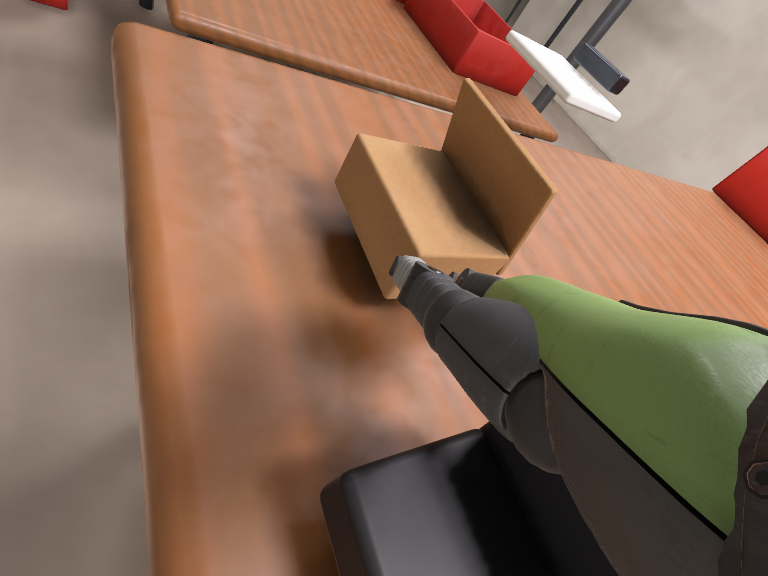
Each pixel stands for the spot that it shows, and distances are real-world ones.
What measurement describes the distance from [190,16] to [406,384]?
1.002 m

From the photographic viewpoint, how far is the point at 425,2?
162.6 cm

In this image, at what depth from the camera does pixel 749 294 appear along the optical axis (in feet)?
2.589

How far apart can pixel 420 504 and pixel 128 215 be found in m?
0.258

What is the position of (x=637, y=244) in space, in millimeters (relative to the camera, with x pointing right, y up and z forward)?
(414, 71, 667)

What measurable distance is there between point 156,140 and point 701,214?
1.190 m

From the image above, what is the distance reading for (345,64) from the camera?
1117 millimetres

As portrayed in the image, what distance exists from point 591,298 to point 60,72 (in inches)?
76.94

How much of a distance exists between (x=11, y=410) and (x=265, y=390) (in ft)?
3.041

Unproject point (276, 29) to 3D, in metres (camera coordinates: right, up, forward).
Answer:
(-0.275, 0.662, 1.046)

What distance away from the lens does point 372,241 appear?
0.292 metres

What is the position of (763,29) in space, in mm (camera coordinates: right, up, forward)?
(3037, 2069, 3268)

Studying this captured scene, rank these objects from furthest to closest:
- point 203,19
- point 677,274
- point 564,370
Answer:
1. point 203,19
2. point 677,274
3. point 564,370

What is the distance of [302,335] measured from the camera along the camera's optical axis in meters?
0.267

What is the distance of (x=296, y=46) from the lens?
1040mm

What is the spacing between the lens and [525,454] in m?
0.085

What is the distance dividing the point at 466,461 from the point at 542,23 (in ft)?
19.585

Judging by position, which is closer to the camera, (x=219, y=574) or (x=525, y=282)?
(x=525, y=282)

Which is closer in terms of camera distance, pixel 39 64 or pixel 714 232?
pixel 714 232

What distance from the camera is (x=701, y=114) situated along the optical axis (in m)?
3.617

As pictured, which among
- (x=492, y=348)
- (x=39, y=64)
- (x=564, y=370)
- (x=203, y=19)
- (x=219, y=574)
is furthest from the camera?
(x=39, y=64)

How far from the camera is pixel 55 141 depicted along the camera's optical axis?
4.136 ft

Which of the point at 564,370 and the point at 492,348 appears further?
the point at 492,348
